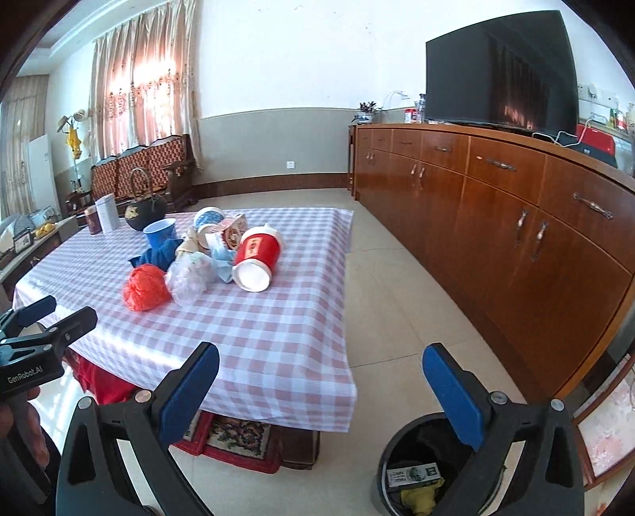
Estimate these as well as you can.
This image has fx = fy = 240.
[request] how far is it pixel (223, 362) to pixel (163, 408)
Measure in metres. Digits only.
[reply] 0.184
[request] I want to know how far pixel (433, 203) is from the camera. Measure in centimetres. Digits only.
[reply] 107.5
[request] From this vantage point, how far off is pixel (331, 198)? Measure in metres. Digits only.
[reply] 2.399
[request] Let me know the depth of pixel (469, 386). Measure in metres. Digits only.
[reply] 0.069
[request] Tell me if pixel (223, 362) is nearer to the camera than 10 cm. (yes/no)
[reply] No.
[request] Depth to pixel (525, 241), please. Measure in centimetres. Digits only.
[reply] 56.3
